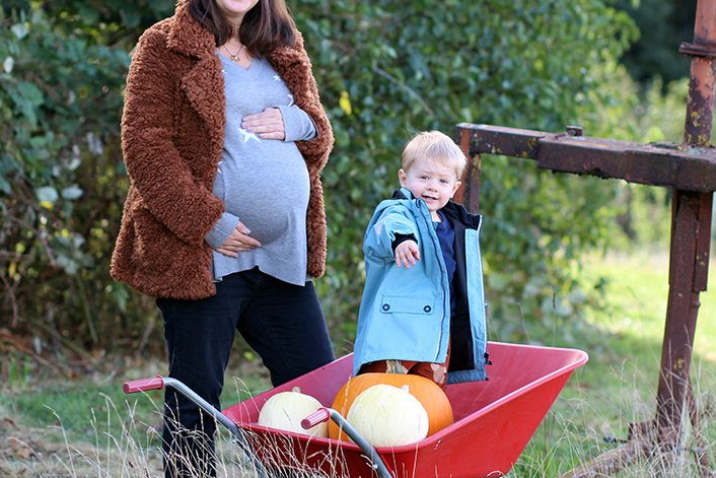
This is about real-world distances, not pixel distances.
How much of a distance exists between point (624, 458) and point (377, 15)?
3.64 meters

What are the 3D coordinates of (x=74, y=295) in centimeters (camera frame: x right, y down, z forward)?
(-144, 29, 980)

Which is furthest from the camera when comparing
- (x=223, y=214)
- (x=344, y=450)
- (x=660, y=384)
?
(x=660, y=384)

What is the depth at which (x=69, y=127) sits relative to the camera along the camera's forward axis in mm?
8480

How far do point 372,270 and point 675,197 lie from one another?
5.02 ft

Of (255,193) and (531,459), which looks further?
(531,459)

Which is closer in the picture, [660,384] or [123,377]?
[660,384]

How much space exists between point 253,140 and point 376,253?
2.09 feet

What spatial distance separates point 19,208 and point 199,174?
4.07 m

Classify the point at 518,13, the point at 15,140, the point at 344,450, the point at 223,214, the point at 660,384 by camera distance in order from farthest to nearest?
the point at 518,13
the point at 15,140
the point at 660,384
the point at 223,214
the point at 344,450

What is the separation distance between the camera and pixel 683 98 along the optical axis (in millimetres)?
28536

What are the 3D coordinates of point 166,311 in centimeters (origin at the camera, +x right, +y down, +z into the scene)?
(-52, 19, 523)

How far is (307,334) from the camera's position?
544 centimetres

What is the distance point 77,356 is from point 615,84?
9.34 m

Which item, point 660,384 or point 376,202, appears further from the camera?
point 376,202

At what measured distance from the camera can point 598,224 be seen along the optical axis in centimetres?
1098

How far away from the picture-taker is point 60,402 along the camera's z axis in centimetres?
826

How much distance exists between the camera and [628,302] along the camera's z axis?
15.6m

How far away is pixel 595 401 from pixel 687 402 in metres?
2.95

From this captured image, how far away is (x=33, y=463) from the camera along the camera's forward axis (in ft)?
21.6

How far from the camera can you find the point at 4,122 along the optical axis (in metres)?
8.18

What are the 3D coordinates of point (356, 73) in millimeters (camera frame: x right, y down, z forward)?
(-7, -768, 8987)

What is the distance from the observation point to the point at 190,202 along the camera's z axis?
4890 millimetres
